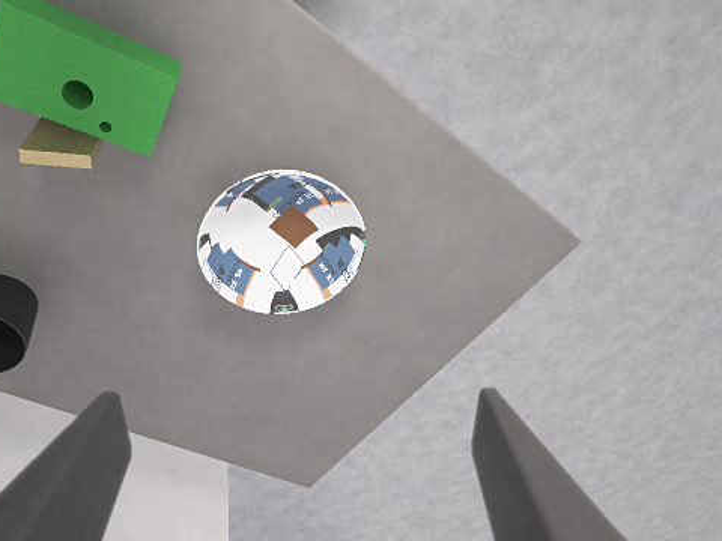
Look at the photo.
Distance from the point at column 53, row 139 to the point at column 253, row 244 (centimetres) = 20.0
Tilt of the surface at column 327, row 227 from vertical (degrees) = 48
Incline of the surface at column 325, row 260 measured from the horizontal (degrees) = 49
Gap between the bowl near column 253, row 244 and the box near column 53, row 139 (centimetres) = 9.4
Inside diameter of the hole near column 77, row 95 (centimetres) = 2.2
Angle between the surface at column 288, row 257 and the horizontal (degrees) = 40
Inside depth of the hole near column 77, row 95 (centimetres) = 4.2
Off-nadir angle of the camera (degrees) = 38
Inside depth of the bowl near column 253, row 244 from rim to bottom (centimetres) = 5.5
